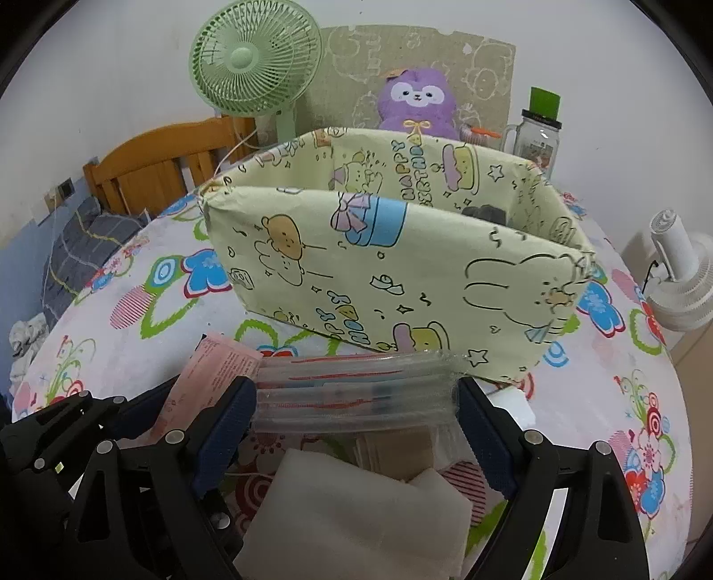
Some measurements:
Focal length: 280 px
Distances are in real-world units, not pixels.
Between the point at (223,321) and the point at (492,504), what's the distance?
=> It comes to 210 mm.
Does the camera see the point at (440,478) from a shorter distance than the point at (476,212)? Write 1 for yes and 0 for no.
=> 1
distance camera the point at (223,321)
=> Depth: 188 mm.
Quick one: how much further out is the point at (404,123) than the point at (477,215)?
=> Around 194 mm, I think.
Measure how far the point at (477,215) and the point at (462,228) are from each other.
=> My estimate is 99 mm.
please estimate depth for the point at (492,504)
=> Approximately 99 mm.
If I drew a straight line from the point at (440,478) to the point at (404,123), how long would it be?
=> The distance is about 452 mm.
